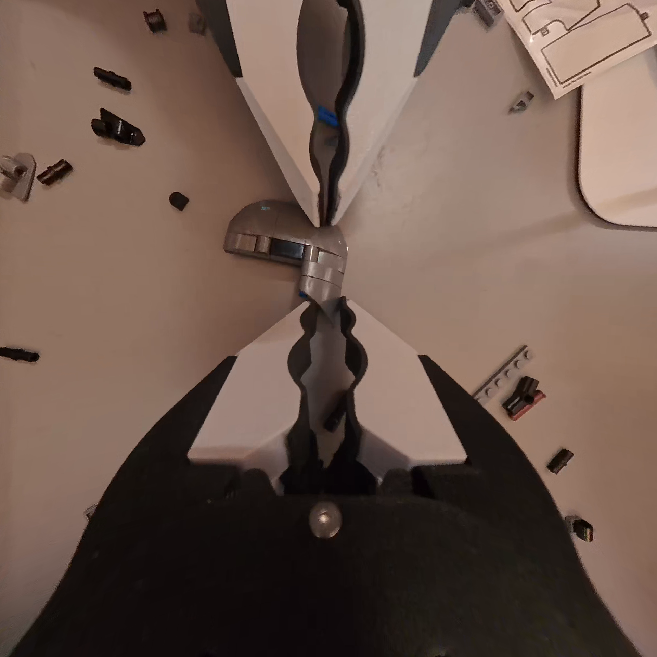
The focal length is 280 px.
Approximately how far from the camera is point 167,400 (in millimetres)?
151

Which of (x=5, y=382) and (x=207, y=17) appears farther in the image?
(x=5, y=382)

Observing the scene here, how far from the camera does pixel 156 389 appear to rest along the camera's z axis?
0.15 metres

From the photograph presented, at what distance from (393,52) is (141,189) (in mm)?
137

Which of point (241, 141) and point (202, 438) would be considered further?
point (241, 141)

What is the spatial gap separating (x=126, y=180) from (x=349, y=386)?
0.544ft

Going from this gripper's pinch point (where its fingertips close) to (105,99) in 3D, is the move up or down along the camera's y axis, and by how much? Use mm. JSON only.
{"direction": "up", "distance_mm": 107}

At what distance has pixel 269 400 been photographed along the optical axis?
77 millimetres

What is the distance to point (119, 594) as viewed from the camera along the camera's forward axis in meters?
0.04

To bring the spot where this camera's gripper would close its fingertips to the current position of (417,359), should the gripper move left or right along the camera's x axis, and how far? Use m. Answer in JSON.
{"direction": "right", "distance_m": 0.030}

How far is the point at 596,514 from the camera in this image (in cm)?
17.0

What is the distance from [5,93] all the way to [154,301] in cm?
12.9

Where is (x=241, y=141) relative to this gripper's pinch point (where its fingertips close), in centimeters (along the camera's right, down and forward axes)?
(-4.9, -8.9, 0.1)

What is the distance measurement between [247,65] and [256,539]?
12.5cm

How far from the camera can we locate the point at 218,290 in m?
0.15

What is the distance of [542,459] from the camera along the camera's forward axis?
16.8cm

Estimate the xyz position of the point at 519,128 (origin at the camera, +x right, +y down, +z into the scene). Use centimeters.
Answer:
(11.4, -12.0, 16.5)

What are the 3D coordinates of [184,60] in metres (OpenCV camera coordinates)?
(-0.079, -0.146, 0.150)

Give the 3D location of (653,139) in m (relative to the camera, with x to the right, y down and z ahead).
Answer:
(0.198, -0.115, 0.168)

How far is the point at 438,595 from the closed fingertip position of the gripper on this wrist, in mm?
125

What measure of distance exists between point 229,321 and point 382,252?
9.5cm

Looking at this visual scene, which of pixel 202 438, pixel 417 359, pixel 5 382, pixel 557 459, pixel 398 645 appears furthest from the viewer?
pixel 557 459

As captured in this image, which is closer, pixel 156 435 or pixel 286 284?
pixel 156 435

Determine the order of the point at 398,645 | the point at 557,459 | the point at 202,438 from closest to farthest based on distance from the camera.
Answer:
the point at 398,645
the point at 202,438
the point at 557,459

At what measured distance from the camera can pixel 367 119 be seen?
101 millimetres

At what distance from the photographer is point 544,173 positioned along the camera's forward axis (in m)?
0.17

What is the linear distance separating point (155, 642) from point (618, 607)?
277 millimetres
